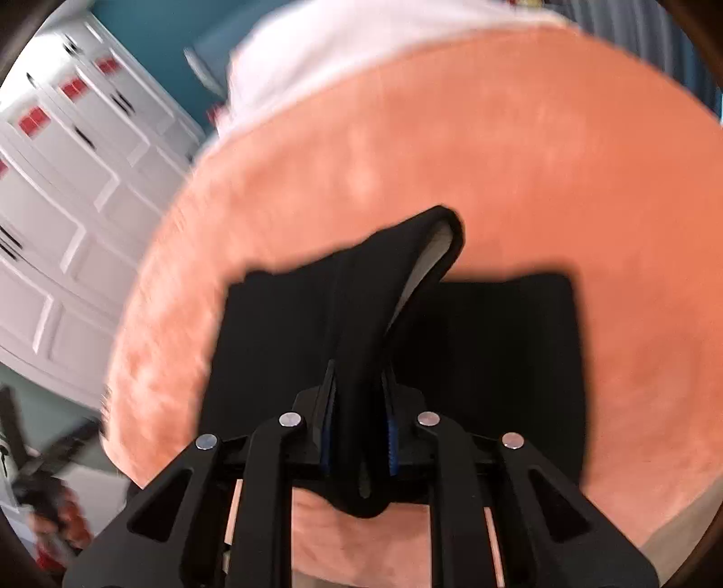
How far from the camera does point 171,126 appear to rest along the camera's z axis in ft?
4.667

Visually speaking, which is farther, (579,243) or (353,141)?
(353,141)

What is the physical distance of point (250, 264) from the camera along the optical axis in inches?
14.92

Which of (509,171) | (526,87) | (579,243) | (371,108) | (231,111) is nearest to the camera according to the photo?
(579,243)

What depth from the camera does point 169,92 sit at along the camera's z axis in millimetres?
1344

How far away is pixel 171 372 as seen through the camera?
0.350 meters

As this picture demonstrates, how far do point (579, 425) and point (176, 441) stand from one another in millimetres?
439

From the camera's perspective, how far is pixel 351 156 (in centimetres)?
40.6

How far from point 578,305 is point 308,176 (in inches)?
16.46

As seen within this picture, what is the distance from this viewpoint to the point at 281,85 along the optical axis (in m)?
0.810

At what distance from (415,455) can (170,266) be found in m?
0.675

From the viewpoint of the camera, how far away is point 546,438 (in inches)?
5.41

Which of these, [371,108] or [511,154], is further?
[371,108]

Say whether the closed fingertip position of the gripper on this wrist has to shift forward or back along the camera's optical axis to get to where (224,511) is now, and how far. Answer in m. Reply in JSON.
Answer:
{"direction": "back", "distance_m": 0.075}

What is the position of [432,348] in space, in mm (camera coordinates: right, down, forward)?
(52, 40, 202)

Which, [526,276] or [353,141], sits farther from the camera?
[353,141]

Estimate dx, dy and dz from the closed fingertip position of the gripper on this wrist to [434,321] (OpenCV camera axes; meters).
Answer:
(0.056, -0.015, 0.084)

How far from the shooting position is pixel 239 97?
3.156ft

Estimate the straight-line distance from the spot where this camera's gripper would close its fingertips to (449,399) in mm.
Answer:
84

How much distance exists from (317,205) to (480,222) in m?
0.224

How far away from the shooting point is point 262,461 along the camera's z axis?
0.060 metres

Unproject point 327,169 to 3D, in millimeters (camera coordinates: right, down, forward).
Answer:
(-55, -201, 416)

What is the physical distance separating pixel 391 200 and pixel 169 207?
169.7cm

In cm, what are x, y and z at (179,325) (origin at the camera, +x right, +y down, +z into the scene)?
(-31.0, 5.3, 39.9)

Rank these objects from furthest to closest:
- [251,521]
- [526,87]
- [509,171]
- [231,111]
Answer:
1. [231,111]
2. [526,87]
3. [509,171]
4. [251,521]

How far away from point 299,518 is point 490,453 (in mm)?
216

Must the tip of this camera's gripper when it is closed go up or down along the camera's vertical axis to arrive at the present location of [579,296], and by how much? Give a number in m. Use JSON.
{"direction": "up", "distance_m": 0.035}
